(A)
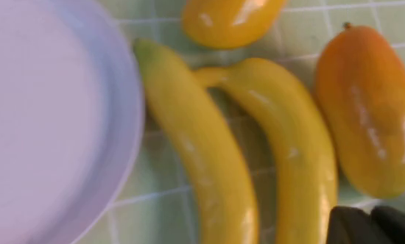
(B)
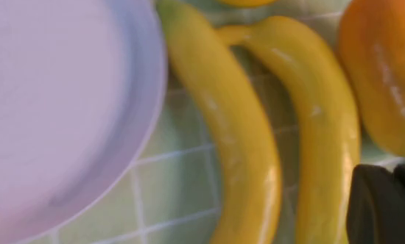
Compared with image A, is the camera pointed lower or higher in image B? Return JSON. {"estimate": "lower"}
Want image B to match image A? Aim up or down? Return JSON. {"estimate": "up"}
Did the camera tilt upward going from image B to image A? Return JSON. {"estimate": "yes"}
